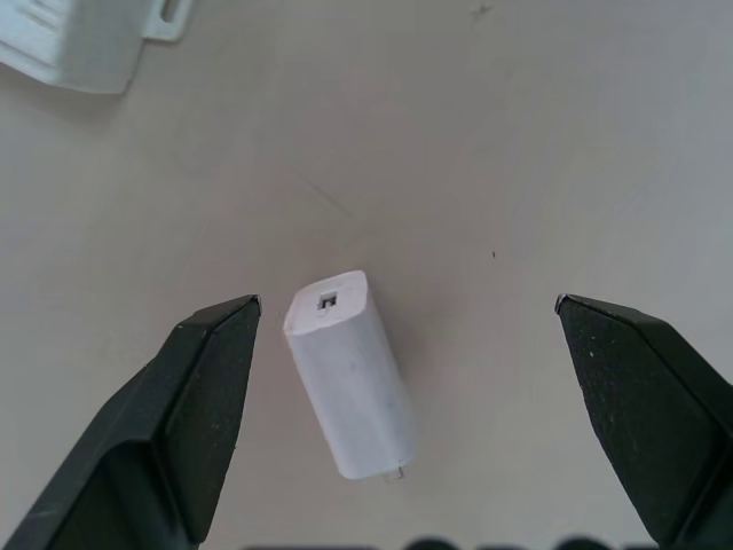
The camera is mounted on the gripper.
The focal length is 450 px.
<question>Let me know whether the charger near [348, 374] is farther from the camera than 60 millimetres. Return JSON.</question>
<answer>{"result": true}</answer>
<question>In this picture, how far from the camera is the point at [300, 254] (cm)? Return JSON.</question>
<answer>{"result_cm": 13.7}</answer>
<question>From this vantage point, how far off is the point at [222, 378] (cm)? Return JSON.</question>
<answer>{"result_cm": 7.8}</answer>
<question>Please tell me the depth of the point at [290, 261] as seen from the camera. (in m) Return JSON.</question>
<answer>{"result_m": 0.138}</answer>
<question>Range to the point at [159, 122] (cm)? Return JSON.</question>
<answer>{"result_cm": 12.3}</answer>
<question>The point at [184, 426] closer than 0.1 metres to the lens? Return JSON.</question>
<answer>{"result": true}</answer>
